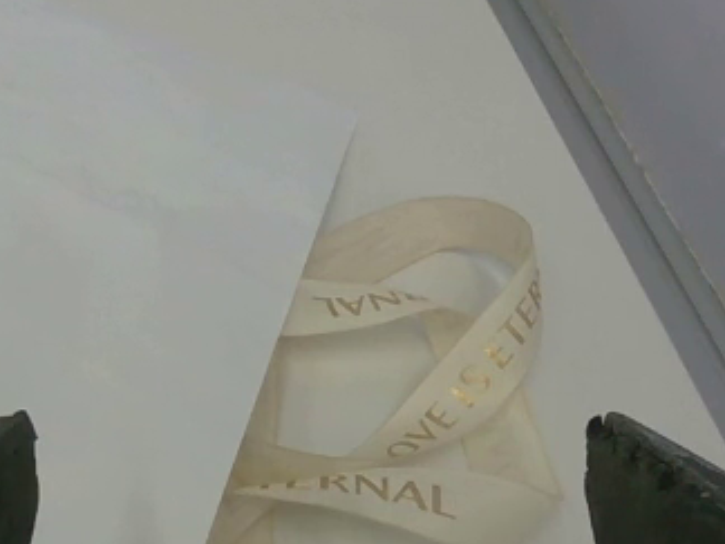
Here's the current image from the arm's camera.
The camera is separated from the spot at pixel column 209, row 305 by 289mm.
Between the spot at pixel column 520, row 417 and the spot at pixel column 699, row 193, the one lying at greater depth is the spot at pixel column 699, row 193.
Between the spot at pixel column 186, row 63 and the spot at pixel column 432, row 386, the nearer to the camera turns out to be the spot at pixel column 432, row 386.
